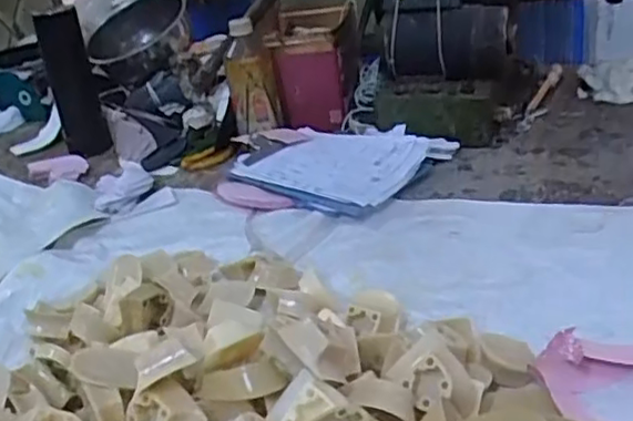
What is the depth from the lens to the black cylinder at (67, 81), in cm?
107.4
